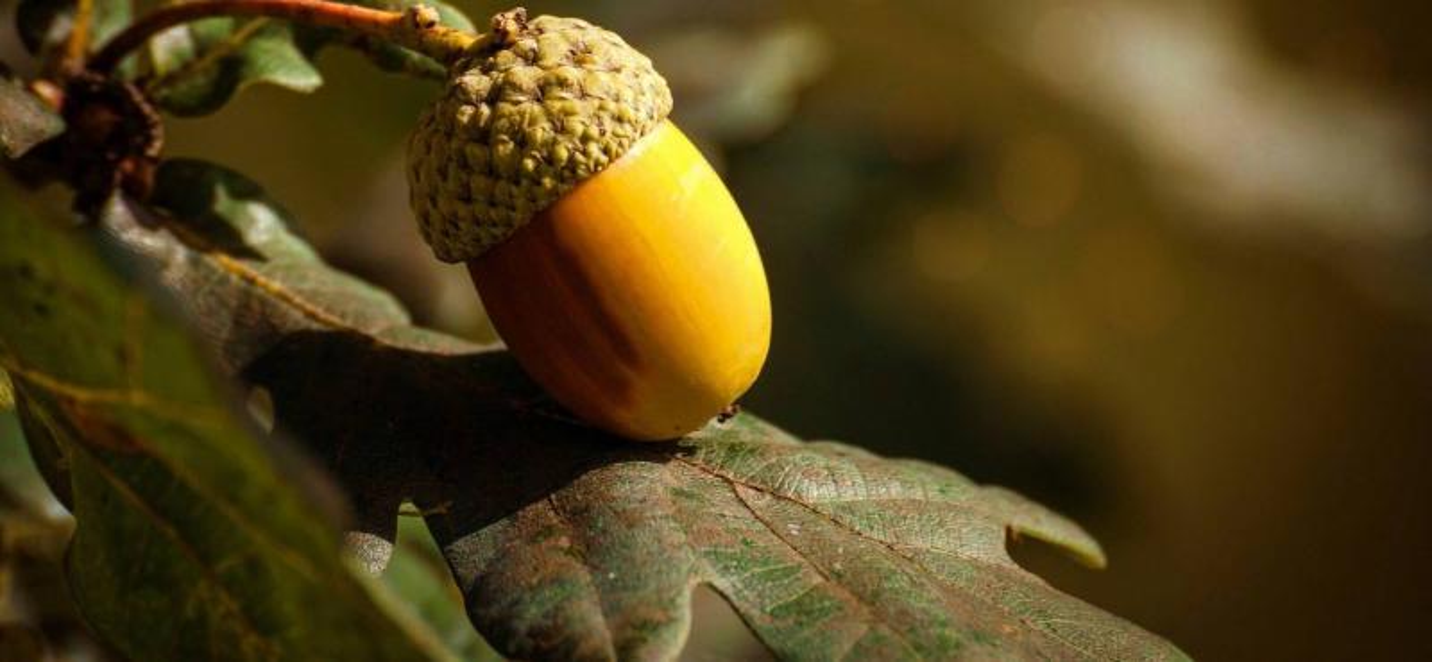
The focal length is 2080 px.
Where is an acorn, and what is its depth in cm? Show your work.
Pixel: (591, 228)
Endpoints: (477, 42), (709, 417)
Apparent size = √((709 − 477)² + (417 − 42)²) = 441 px
True size ≈ 2.9 cm
Distance from the camera = focal length × true size / apparent size = 2080 × 2.9 / 441 = 13.7 cm
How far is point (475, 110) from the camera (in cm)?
13.7
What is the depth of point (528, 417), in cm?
14.2
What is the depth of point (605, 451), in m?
0.14
